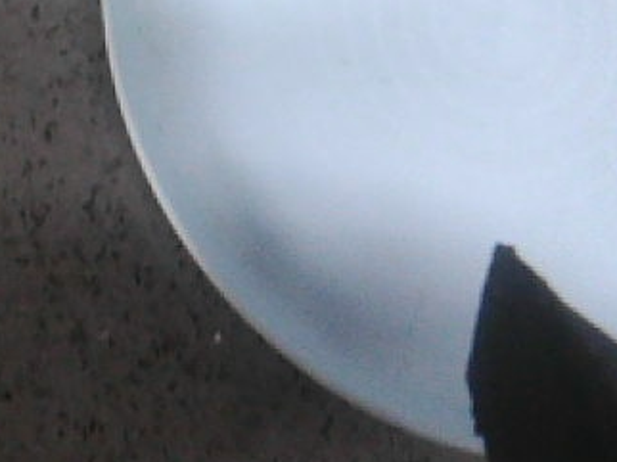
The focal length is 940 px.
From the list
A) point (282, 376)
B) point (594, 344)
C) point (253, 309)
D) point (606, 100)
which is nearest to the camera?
point (594, 344)

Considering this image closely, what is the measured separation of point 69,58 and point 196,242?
0.05 m

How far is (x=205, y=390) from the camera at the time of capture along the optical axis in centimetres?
19.9

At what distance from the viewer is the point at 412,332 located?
0.21m

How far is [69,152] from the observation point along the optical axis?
19.7 cm

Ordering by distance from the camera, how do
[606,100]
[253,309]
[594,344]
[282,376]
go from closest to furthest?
[594,344]
[253,309]
[282,376]
[606,100]

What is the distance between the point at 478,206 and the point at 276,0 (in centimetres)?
6.5

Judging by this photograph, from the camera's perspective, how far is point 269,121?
0.684ft

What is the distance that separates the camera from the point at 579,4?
0.23 metres

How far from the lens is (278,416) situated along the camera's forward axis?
202mm

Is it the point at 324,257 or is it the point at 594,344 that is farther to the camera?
the point at 324,257

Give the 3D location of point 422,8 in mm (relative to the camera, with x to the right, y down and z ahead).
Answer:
(27, -52, 220)

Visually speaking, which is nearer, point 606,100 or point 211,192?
point 211,192

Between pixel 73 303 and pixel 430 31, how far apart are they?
0.335ft

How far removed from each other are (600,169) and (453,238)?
0.04m

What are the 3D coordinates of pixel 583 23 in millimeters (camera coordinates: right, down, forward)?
(67, -50, 230)

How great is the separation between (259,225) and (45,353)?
51mm

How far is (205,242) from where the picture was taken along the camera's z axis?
186 millimetres

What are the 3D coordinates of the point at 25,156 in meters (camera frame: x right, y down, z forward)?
(-0.060, -0.016, 0.194)

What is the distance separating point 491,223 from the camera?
0.22 metres

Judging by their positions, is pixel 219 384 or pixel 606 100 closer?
pixel 219 384

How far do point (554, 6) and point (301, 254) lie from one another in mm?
88

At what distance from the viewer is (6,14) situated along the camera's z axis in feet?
0.64
